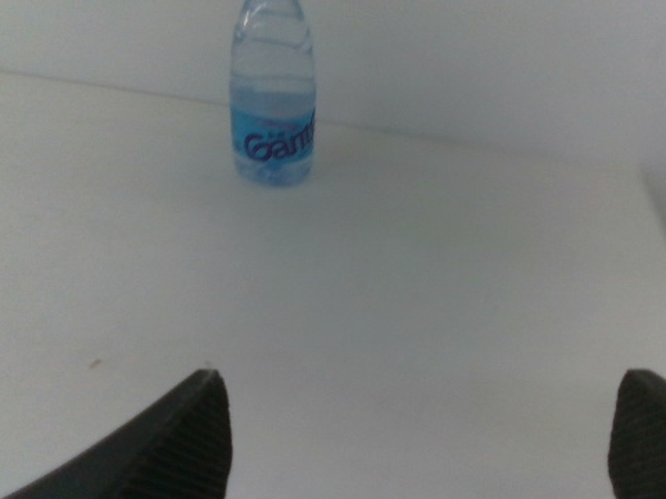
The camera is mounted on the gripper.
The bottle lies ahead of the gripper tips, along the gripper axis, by 38 centimetres.
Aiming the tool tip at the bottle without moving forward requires 9 centimetres to the left and 4 centimetres up.
